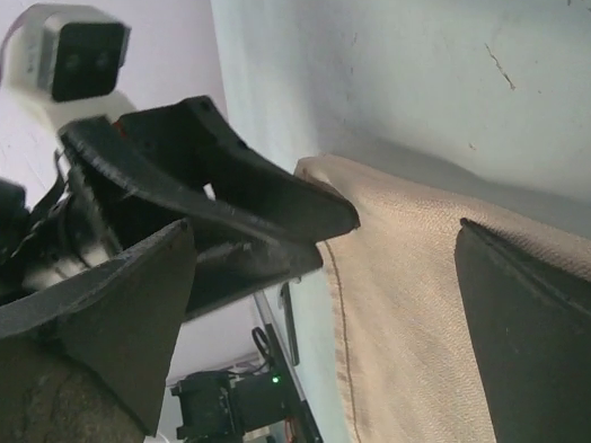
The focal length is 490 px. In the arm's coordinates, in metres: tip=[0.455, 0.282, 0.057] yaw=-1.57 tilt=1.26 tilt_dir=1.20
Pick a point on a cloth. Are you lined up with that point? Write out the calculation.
Cloth: pixel (411, 386)
Spot straight below the gripper: (430, 205)
Offset right in the image ≈ -0.005 m
Offset up in the image ≈ -0.104 m
Image right, in the arm's axes = (cos(yaw), sin(yaw)) = (cos(-1.57), sin(-1.57)) = (0.001, -1.000)
Image up, in the arm's axes = (-sin(yaw), cos(yaw)) = (1.000, 0.001)
Move = offset right × image right + offset up × image up = -0.005 × (0.001, -1.000) + (-0.104) × (1.000, 0.001) = (-0.104, 0.005) m
Goal = tip + move = (0.455, 0.282) + (-0.104, 0.005) = (0.351, 0.287) m
Length of the move = √((-0.104)² + 0.005²) = 0.104 m
Lined up (within 0.02 m)? 0.104 ≥ 0.02, so no
